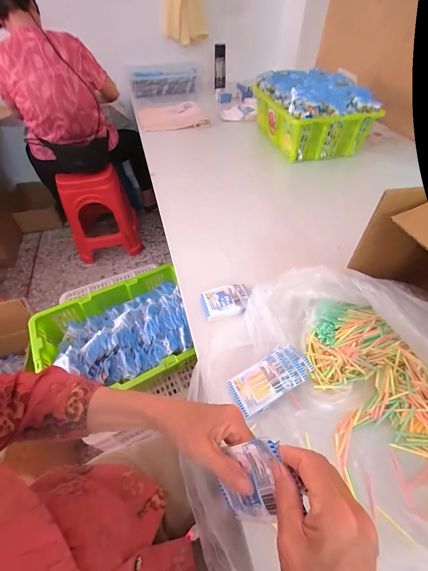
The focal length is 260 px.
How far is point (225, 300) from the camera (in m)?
0.560
